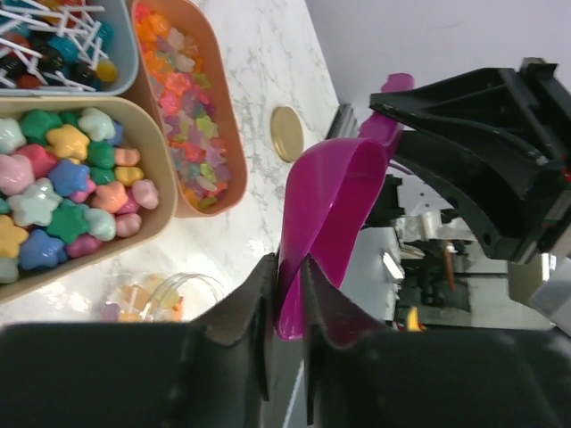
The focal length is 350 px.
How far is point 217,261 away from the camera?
38.3 cm

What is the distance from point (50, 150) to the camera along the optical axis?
0.726ft

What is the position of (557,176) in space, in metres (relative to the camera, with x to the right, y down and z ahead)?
(0.118, -0.017, 0.154)

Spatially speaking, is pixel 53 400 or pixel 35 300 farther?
pixel 35 300

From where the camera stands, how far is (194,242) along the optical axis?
354 mm

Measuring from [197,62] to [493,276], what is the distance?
4.316 metres

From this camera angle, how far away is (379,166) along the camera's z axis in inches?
7.87

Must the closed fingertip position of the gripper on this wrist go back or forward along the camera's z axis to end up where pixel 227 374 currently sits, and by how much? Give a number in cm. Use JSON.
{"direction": "back", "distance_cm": 9.9}

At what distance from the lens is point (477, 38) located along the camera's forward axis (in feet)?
2.165

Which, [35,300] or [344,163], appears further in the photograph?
[35,300]

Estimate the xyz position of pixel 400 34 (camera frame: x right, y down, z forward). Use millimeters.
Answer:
(219, -362, 693)

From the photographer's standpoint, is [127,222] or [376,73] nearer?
[127,222]

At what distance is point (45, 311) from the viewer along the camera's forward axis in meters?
0.229

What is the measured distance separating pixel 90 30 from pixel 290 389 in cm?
46.9

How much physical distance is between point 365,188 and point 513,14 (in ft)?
2.111

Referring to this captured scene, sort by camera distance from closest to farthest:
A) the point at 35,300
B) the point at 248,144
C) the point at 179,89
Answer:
the point at 35,300 < the point at 179,89 < the point at 248,144

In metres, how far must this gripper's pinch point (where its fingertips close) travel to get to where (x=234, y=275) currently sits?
0.270

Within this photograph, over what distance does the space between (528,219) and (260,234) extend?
1.067 ft

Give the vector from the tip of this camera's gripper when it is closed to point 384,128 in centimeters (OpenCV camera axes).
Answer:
(6.2, -7.4, 7.4)

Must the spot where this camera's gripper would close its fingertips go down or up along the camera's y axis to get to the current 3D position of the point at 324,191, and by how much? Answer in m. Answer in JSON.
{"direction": "up", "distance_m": 0.028}

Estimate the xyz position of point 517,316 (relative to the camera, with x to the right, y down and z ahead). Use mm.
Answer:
(2353, 1057, 3597)

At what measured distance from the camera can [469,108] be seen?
21.0 centimetres

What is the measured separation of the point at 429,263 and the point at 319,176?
3.754m

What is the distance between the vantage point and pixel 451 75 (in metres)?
0.723

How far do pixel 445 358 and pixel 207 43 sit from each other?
14.50 inches

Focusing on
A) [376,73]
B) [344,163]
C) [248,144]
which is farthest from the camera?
[376,73]

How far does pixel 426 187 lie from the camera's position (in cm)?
53.3
